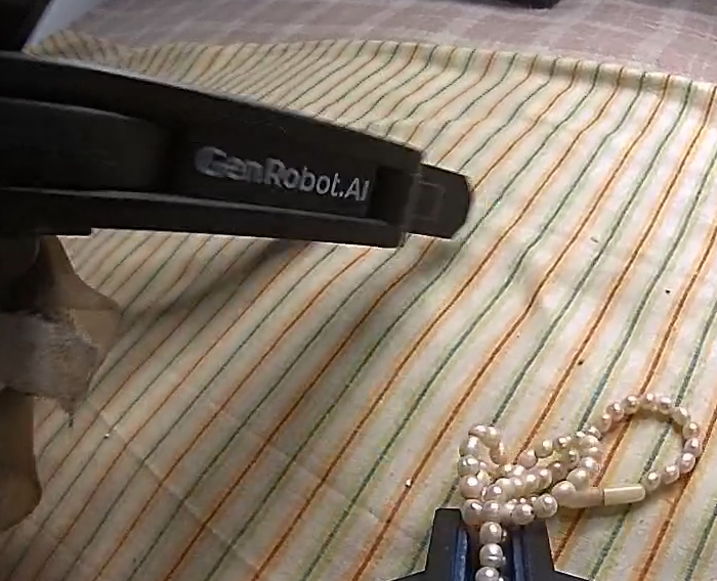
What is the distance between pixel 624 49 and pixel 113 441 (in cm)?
25.4

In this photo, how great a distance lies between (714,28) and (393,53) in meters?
0.161

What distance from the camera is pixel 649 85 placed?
217 millimetres

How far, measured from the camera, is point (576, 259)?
0.168 m

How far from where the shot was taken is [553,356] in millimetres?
148

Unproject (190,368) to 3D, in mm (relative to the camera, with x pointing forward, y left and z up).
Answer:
(177, 49, -21)

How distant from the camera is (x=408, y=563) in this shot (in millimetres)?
122

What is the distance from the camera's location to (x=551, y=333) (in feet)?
0.502

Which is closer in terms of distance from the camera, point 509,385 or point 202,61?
point 509,385

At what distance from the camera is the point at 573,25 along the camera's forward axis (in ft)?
0.917

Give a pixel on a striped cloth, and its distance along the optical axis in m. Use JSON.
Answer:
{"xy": [707, 249], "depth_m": 0.160}

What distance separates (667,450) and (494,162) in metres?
0.117

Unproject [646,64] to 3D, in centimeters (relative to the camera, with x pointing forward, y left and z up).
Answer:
(23.9, -11.8, 10.1)

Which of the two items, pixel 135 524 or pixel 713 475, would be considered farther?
pixel 135 524

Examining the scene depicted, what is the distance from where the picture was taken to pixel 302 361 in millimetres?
167

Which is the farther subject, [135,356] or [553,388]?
[135,356]

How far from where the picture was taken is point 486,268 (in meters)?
0.174

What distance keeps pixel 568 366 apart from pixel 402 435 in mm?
43

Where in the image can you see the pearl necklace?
(584,453)
